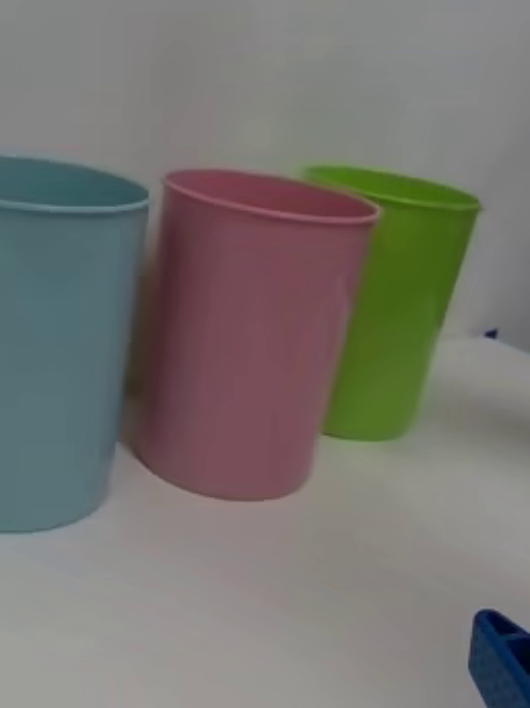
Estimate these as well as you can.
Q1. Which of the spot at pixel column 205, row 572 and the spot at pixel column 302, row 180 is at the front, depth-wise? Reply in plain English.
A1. Of the spot at pixel column 205, row 572 and the spot at pixel column 302, row 180, the one in front from the camera's view is the spot at pixel column 205, row 572.

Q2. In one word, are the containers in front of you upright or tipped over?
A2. Upright

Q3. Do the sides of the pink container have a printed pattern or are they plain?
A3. The sides of the pink container are plain, with no printed pattern.

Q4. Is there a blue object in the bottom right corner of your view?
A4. Yes, there is.

